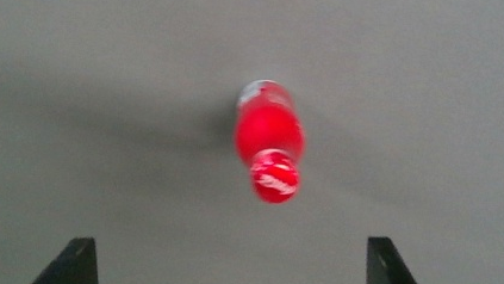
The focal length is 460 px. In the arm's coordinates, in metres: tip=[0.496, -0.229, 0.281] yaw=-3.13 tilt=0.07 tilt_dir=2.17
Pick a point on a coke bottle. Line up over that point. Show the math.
Coke bottle: pixel (268, 141)
Where the gripper would land: (234, 86)
Offset right in the picture ≈ 0.023 m
Offset up in the picture ≈ -0.008 m
Picture right, in the arm's axes = (cos(yaw), sin(yaw)) = (cos(-3.13), sin(-3.13)) = (-1.000, -0.012)
Picture up, in the arm's axes = (-sin(yaw), cos(yaw)) = (0.012, -1.000)
Move = offset right × picture right + offset up × picture up = 0.023 × (-1.000, -0.012) + (-0.008) × (0.012, -1.000) = (-0.023, 0.008) m
Goal = tip + move = (0.496, -0.229) + (-0.023, 0.008) = (0.473, -0.221) m
Distance to move = √((-0.023)² + 0.008²) = 0.024 m
Lined up before the move (within 0.02 m)? 0.024 ≥ 0.02, so no
